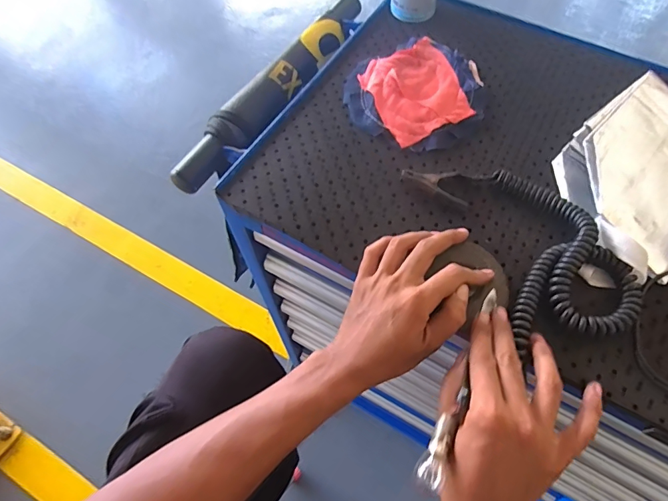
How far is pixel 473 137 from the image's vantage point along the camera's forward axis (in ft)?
1.649

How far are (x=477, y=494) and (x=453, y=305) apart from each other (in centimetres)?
14.6

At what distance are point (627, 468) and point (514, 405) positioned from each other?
371mm

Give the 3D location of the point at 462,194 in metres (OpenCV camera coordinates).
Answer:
(0.142, -0.062, 0.465)

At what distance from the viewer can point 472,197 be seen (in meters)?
0.465

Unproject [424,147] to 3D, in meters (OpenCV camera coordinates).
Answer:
(0.106, -0.120, 0.495)

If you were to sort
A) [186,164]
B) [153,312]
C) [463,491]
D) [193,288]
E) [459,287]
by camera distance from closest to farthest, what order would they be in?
[463,491]
[459,287]
[186,164]
[193,288]
[153,312]

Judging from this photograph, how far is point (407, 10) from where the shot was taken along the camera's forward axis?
61.0cm

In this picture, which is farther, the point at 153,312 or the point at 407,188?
the point at 153,312

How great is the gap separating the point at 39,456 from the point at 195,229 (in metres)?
0.932

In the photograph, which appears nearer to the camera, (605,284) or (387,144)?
(605,284)

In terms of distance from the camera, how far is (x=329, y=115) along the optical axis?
1.732 feet

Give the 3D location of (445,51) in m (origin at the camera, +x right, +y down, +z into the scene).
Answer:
(0.150, -0.265, 0.567)

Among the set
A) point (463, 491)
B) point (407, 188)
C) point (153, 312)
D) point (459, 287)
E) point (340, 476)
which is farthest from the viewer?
point (153, 312)

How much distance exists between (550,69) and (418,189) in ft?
0.963

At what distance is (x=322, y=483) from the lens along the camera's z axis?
43.83 inches

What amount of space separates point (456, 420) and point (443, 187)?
242 mm

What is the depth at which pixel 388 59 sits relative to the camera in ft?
1.809

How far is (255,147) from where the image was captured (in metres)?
0.507

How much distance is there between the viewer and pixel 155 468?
0.351 meters

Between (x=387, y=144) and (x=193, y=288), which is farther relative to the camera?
(x=193, y=288)

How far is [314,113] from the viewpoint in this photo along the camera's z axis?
532 mm

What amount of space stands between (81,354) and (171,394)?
148.7 cm
